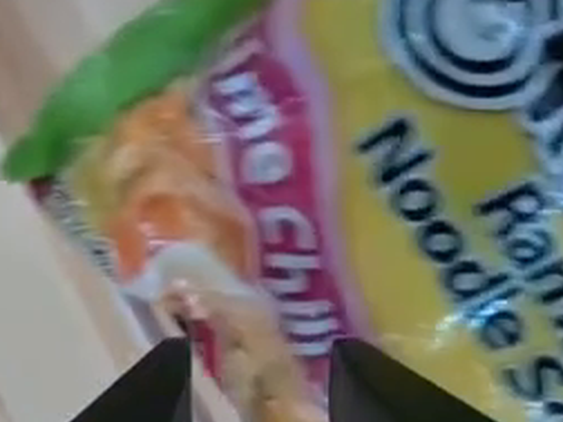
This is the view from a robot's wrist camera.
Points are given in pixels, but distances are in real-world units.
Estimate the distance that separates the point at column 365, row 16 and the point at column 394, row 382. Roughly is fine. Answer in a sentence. My estimate is 0.06 m.
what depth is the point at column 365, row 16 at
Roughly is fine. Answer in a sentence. That's 0.11 m.
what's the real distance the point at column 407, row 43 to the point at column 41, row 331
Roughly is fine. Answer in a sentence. The distance is about 0.17 m.
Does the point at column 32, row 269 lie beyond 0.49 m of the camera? No.
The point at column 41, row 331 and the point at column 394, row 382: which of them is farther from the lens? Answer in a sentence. It's the point at column 41, row 331.
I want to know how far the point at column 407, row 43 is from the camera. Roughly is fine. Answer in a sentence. The camera is 0.12 m from the point at column 407, row 43.
